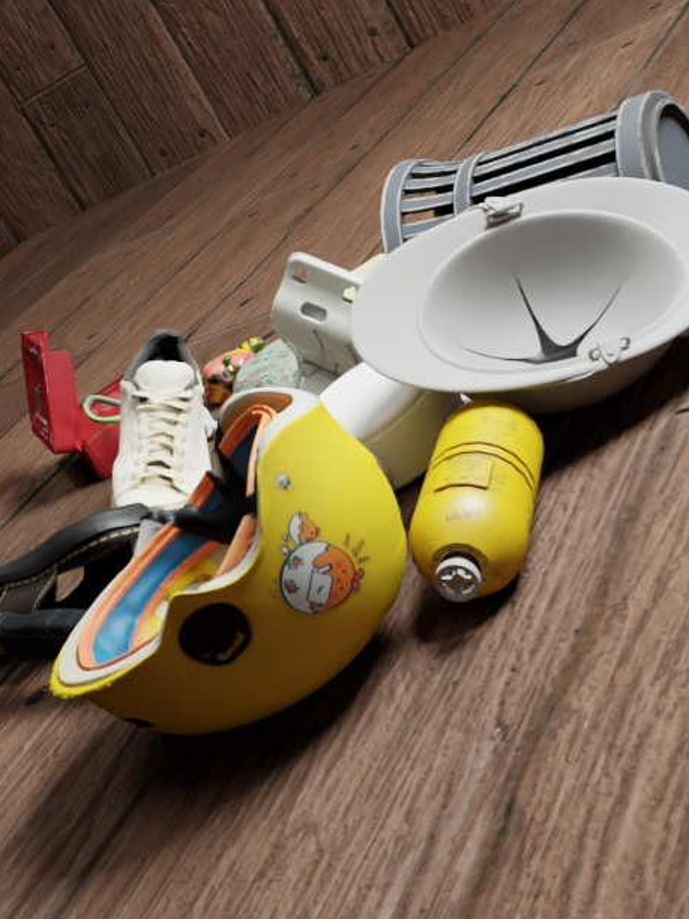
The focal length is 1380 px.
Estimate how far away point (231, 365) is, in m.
1.444
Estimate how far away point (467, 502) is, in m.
0.814
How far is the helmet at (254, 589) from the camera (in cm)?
84.3
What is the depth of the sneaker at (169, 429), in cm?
120.4
